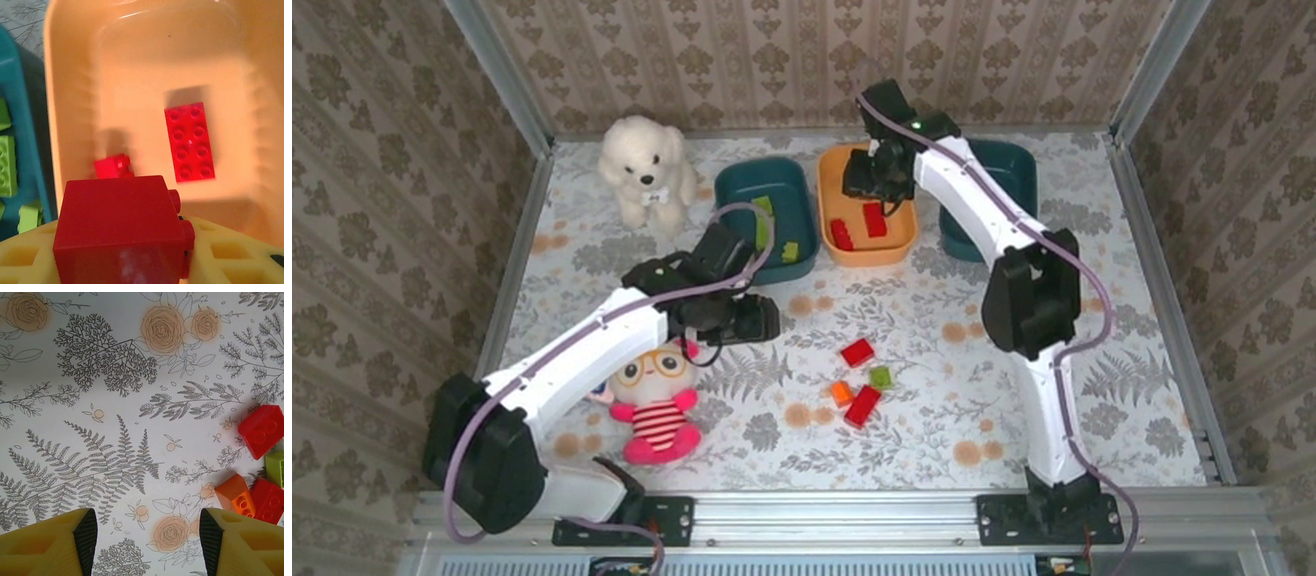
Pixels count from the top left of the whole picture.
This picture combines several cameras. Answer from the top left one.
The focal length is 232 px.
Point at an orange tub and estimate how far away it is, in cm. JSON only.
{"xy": [74, 88], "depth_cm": 19.8}
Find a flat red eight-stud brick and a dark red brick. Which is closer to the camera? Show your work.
Flat red eight-stud brick: pixel (190, 142), depth ≈ 18.6 cm
Dark red brick: pixel (117, 231), depth ≈ 6.1 cm
Compare the depths: 6.1 < 18.6
Closer to the camera: dark red brick
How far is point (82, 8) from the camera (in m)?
0.186
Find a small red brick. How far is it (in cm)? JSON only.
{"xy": [113, 167], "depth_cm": 19.5}
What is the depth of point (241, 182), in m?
0.196
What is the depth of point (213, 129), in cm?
20.0
